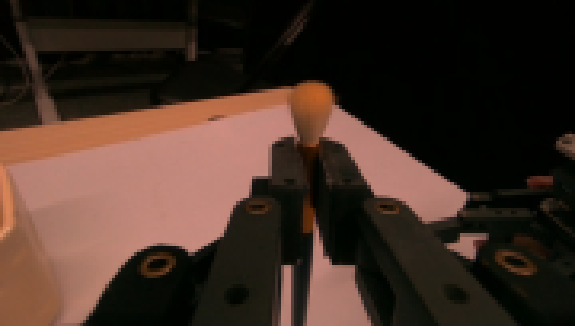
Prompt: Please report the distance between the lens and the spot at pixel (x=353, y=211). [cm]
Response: 8.0 centimeters

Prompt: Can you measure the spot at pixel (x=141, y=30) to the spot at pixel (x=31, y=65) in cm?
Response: 51.9 centimeters

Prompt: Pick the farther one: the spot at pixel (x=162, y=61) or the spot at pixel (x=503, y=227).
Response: The spot at pixel (x=162, y=61)

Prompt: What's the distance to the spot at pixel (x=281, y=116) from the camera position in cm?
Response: 54.4 centimeters

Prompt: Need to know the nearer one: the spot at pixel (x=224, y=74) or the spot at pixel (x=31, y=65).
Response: The spot at pixel (x=224, y=74)

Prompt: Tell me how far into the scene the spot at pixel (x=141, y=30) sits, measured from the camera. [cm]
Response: 154.6 centimeters

